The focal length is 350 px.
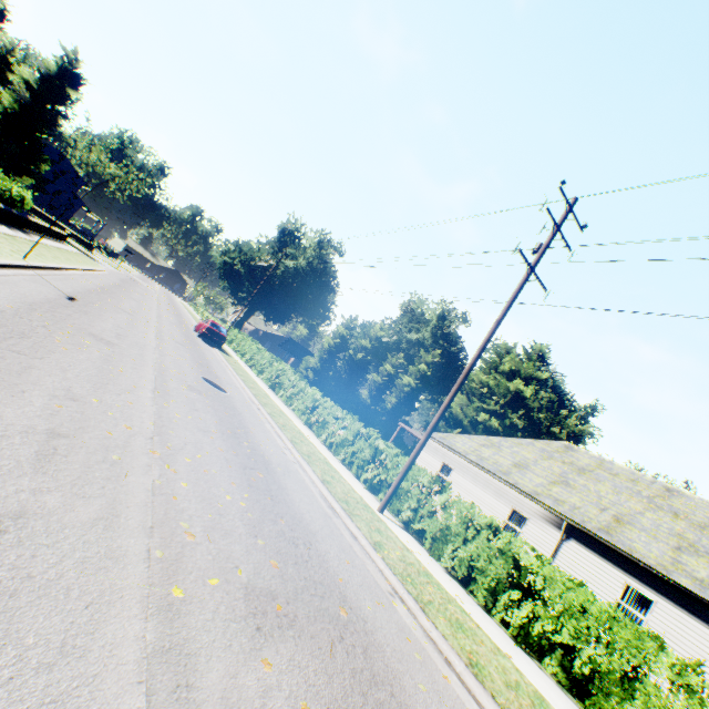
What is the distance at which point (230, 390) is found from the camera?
14297 millimetres

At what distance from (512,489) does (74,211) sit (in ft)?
233

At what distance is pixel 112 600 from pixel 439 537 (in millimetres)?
8364

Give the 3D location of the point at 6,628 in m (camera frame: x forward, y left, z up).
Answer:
(2.09, 2.05, -1.62)

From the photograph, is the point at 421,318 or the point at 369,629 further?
the point at 421,318

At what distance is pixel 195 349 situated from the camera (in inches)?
750

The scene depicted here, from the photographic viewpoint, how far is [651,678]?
1172 cm

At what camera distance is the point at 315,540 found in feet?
19.7

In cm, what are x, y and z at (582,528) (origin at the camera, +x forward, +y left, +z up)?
(1487, -955, -732)

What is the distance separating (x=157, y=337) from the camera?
1503 centimetres

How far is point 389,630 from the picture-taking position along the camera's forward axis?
481cm

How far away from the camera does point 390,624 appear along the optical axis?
16.4 feet

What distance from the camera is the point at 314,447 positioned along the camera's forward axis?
1354 cm

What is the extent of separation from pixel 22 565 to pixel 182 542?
1485mm

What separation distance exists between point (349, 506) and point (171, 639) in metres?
6.50

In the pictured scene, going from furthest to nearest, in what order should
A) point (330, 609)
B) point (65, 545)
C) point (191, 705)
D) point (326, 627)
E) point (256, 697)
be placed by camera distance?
point (330, 609), point (326, 627), point (65, 545), point (256, 697), point (191, 705)

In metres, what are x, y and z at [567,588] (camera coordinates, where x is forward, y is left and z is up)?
(7.25, -4.36, -4.79)

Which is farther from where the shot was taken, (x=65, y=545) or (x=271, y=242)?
(x=271, y=242)

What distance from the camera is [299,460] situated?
34.1 feet

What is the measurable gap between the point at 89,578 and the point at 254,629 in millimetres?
1497

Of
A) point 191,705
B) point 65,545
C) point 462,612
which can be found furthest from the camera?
point 462,612

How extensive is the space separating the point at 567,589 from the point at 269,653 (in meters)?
6.86

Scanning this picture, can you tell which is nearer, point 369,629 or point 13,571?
point 13,571
